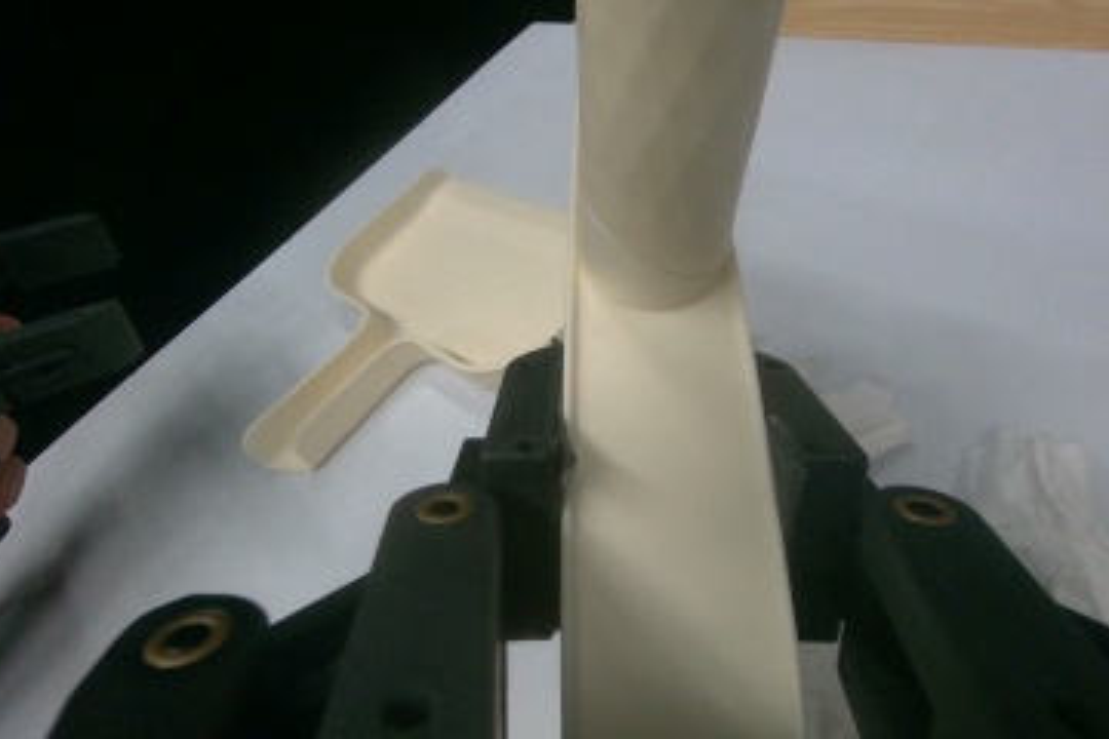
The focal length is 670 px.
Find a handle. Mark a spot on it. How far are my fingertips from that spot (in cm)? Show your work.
Where the fingertips would meet: pixel (631, 408), depth ≈ 11.2 cm
Handle: pixel (309, 423), depth ≈ 28.9 cm
Forward = object depth - fingertip depth = 28.9 - 11.2 = 17.7 cm
Right of the fingertips ≈ -12.5 cm
Down from the fingertips ≈ 1.7 cm
Total distance = √(forward² + right² + down²) = √(17.7² + (-12.5)² + 1.7²) = 21.7 cm
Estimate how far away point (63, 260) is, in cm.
30.1
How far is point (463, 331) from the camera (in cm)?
31.7
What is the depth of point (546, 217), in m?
0.343
